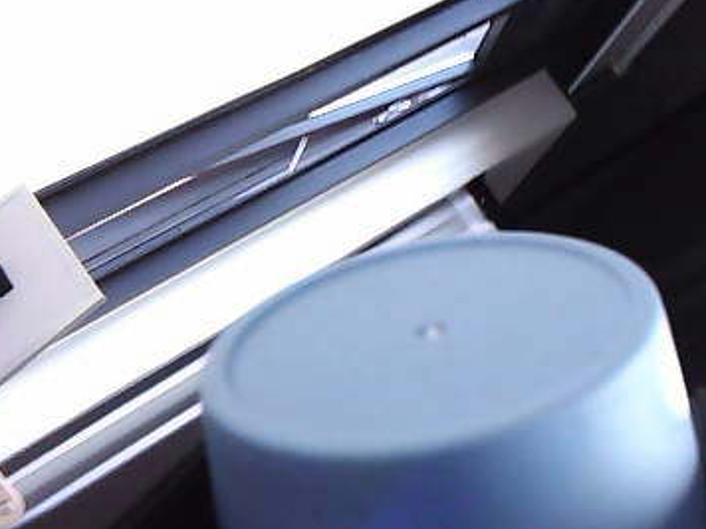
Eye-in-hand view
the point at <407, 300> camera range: 0.11 metres.
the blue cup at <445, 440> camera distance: 0.09 metres.
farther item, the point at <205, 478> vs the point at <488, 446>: The point at <205, 478>.
